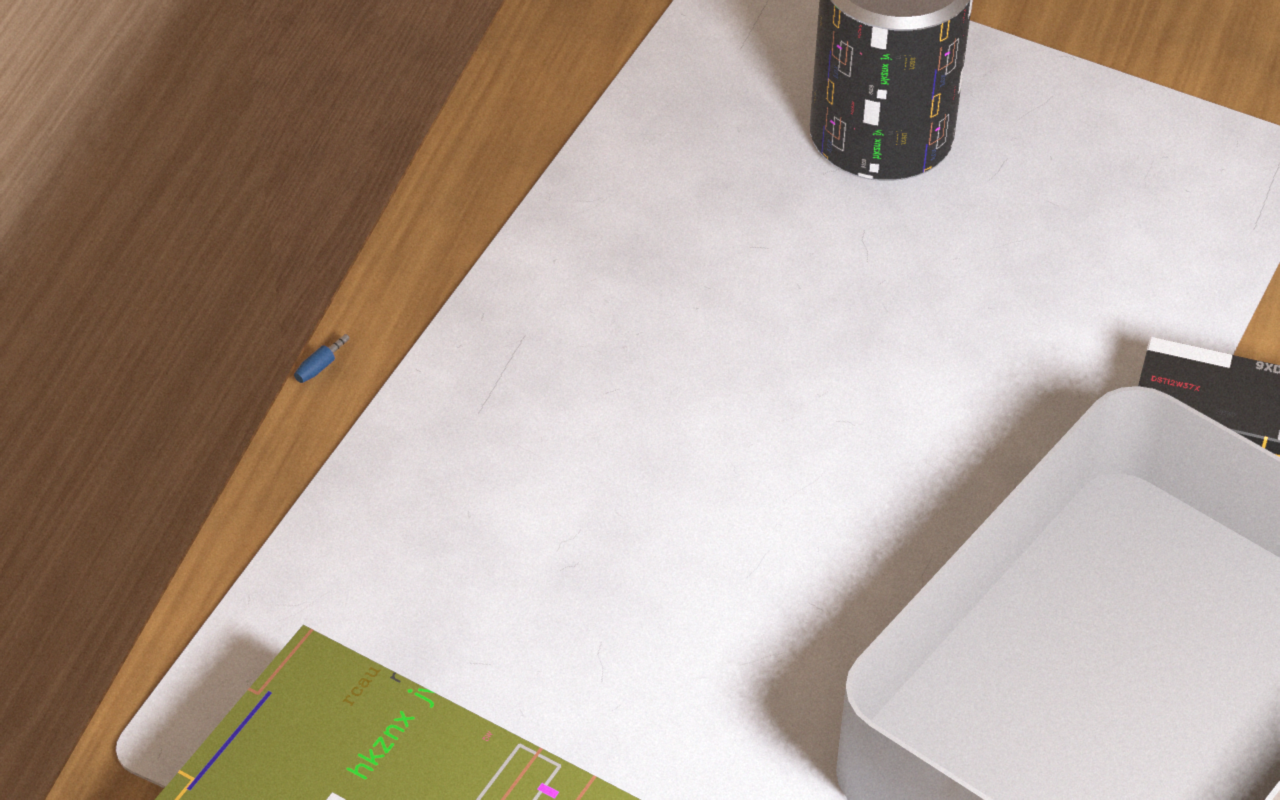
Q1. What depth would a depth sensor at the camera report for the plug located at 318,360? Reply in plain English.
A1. From the viewpoint of this photo, the plug located at 318,360 is 1.39 m away.

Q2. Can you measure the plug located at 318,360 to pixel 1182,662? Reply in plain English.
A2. A straight line from the plug located at 318,360 to pixel 1182,662 would be 0.42 m long.

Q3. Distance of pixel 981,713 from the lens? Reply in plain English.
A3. Seen from the camera, pixel 981,713 lies at a depth of 1.27 m.

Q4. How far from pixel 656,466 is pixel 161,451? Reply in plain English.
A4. A straight line from pixel 161,451 to pixel 656,466 would be 0.81 m long.

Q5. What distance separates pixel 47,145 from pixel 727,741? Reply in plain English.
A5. The straight-line distance between pixel 47,145 and pixel 727,741 is 0.72 m.

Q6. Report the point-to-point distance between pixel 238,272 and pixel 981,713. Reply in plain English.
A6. The straight-line distance between pixel 238,272 and pixel 981,713 is 1.01 m.

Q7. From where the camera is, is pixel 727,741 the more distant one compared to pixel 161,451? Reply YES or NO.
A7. NO.

